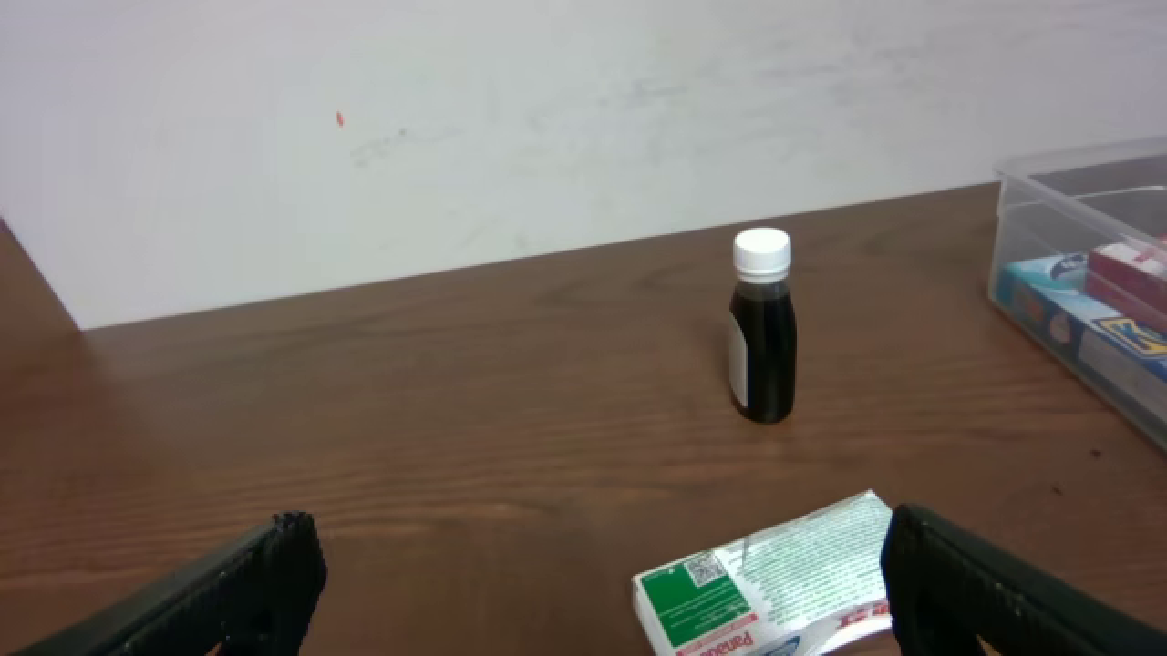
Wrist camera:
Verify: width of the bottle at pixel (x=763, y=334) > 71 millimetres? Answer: no
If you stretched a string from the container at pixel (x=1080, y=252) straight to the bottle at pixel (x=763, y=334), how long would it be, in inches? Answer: about 7 inches
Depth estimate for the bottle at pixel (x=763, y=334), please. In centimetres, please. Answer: about 33 centimetres
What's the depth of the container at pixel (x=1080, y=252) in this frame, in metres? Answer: about 0.33 metres
